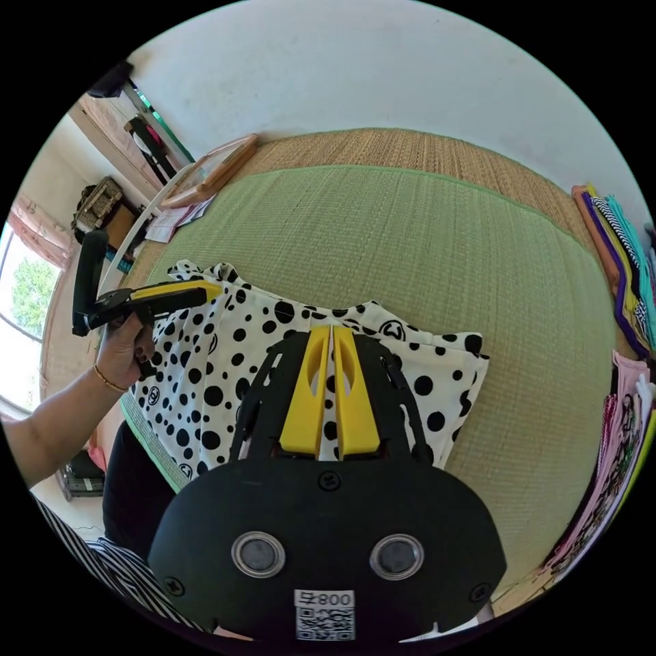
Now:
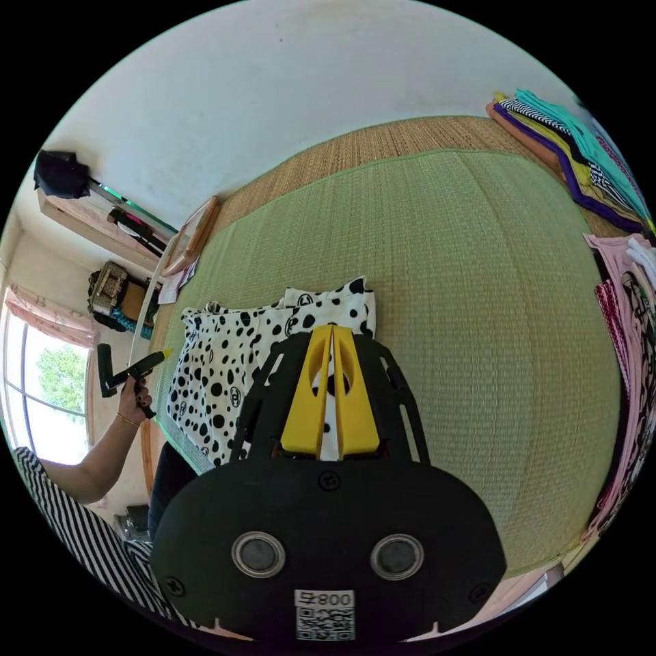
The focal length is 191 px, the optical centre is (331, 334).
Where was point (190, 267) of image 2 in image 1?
[199, 205]
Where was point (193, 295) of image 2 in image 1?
[195, 243]
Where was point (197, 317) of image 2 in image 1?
[196, 276]
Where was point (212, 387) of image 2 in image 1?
[209, 389]
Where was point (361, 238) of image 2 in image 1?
[468, 273]
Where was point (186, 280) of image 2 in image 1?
[190, 220]
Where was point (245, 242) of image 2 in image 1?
[292, 200]
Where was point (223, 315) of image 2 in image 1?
[242, 289]
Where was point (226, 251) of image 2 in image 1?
[259, 201]
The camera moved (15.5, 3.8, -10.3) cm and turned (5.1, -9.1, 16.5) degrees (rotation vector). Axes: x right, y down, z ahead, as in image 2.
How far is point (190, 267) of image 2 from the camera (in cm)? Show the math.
Match in image 1: (199, 205)
Lens distortion: too large to triangulate
Depth ≈ 69.5 cm
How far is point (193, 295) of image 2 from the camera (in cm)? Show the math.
Match in image 1: (195, 243)
Lens distortion: too large to triangulate
Depth ≈ 60.5 cm
